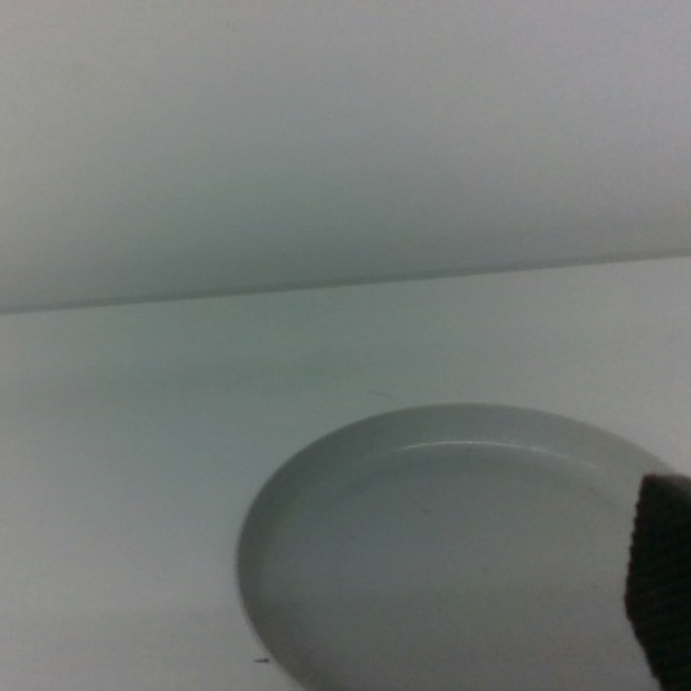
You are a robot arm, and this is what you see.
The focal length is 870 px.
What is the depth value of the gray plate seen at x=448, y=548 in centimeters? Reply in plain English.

Roughly 36.2 centimeters from the viewpoint.

